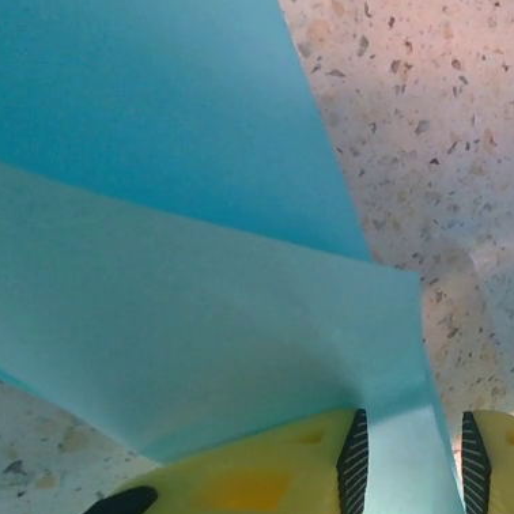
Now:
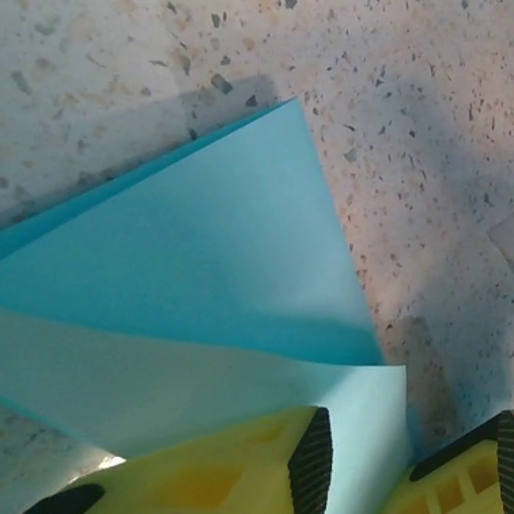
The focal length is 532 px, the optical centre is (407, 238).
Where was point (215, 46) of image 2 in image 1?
moved
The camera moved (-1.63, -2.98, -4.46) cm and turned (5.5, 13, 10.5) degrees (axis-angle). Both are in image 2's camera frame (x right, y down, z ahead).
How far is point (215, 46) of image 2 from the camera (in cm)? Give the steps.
Same point in image 1: it moved, so can't triangulate
Depth by eye: about 10.7 cm
